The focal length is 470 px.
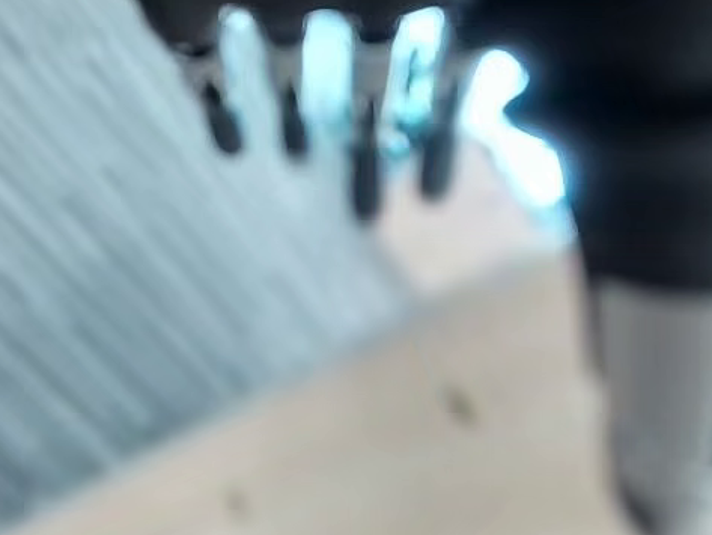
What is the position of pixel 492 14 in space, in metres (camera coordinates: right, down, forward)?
(0.019, -0.035, 0.072)

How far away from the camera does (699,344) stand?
8.9cm

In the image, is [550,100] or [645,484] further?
[645,484]

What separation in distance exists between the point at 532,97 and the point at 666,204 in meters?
0.026

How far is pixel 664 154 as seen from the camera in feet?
0.235

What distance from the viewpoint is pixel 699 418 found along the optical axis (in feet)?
0.321

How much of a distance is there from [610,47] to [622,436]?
86 millimetres

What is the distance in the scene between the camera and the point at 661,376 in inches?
3.78

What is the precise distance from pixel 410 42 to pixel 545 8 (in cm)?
4.9

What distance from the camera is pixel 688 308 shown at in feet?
0.282

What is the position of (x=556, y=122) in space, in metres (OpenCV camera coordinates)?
(0.030, -0.021, 0.075)

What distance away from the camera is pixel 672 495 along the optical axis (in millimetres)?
114

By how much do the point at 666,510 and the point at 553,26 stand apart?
11.8 cm

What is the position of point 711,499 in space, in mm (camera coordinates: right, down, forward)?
(83, 55, 111)

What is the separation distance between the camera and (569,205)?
8.3cm

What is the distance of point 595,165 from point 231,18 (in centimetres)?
7.0

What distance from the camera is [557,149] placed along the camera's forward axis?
77mm

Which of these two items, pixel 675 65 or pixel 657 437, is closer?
pixel 675 65

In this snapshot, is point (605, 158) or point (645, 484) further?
point (645, 484)

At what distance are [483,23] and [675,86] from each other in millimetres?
27

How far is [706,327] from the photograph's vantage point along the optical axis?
87 millimetres
